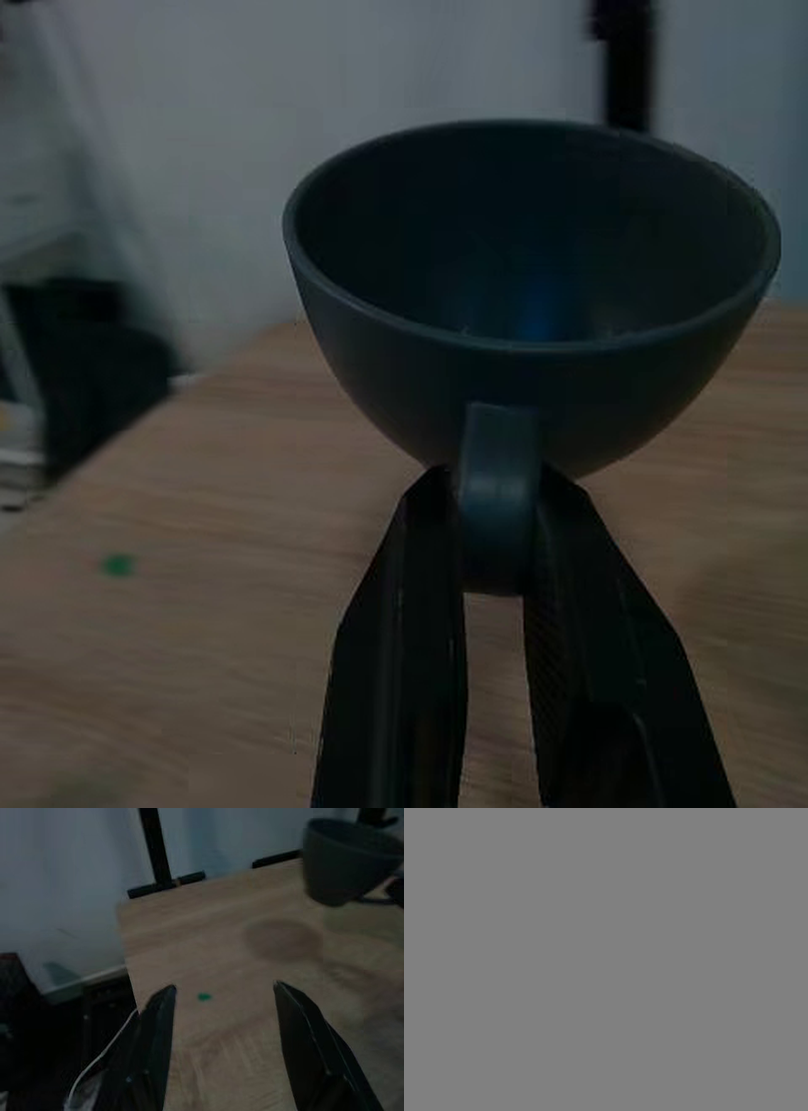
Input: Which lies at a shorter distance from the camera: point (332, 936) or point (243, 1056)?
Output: point (243, 1056)
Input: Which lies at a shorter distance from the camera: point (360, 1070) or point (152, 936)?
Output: point (360, 1070)
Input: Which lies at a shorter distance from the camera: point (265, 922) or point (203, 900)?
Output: point (265, 922)
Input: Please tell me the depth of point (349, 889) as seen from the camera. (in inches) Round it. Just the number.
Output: 9
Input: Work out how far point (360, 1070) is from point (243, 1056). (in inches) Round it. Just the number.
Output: 7
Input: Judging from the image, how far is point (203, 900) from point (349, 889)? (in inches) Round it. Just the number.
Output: 11
